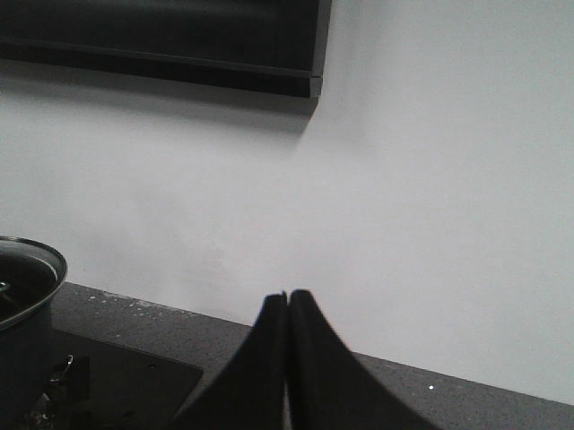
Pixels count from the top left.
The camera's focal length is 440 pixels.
[request] How far from the camera would you say the point at <233, 219> is, in centimeters? A rough figure will do.
[reply] Approximately 53 cm.
[request] Tell me the distance between the camera and the point at <12, 252>. [centimeters] A rough figure will do.
[reply] It's roughly 39 cm from the lens.
[request] Camera-to-point at <535, 124> range, in centimeters? A rough figure will do.
[reply] Roughly 42 cm.
[request] i need the depth for the point at <6, 190>
[centimeters] A rough figure will do.
[reply] The point at <6, 190> sits about 60 cm away.
[request] Looking at this photo, what's the depth of the point at <192, 179>, in centimeters? A rough figure will do.
[reply] Somewhere near 53 cm.
[request] Distance from the point at <192, 179> to the point at <393, 26>, in centimeters? A rough figure will do.
[reply] About 28 cm, straight-line.
[request] the depth at the point at <519, 211>, in centimeters? A rough figure will do.
[reply] 44 cm or so.
[request] How far from the camera would you say the point at <393, 26> is, in centimeters? A rough figure will do.
[reply] The depth is 43 cm.
